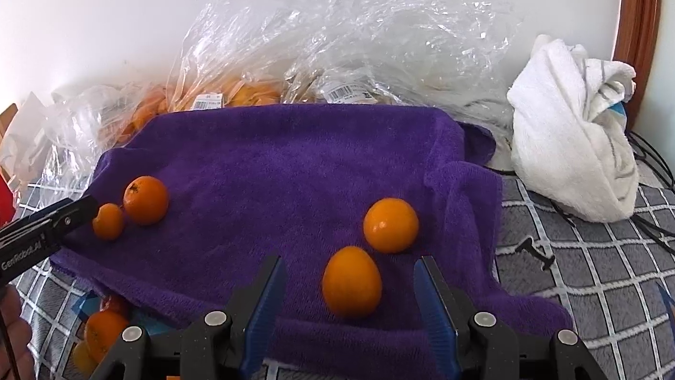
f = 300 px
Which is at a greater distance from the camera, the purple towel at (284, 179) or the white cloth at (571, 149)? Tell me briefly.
The purple towel is the farther one.
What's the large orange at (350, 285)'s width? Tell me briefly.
Somewhere near 3 centimeters.
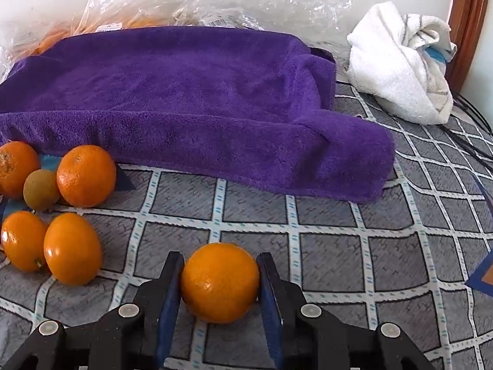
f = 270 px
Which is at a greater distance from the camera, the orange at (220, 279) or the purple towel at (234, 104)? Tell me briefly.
The purple towel is the farther one.
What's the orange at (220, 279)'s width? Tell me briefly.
Somewhere near 3 centimeters.
